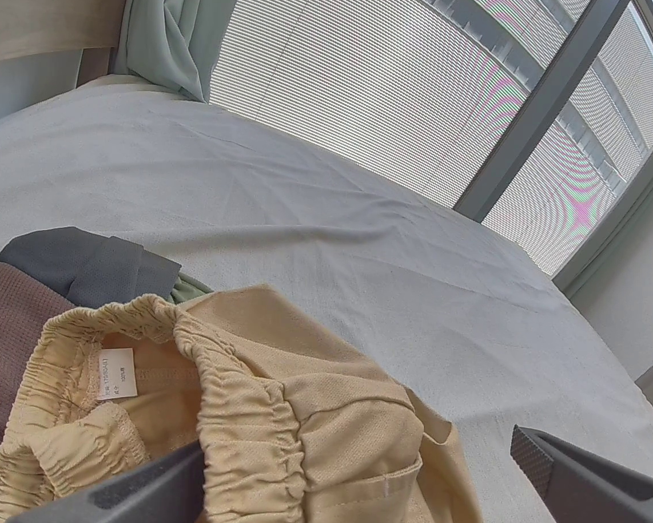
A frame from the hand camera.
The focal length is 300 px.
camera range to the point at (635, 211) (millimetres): 1269
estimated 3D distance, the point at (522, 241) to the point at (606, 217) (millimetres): 651
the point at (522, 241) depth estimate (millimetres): 1504
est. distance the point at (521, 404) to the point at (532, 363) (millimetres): 154
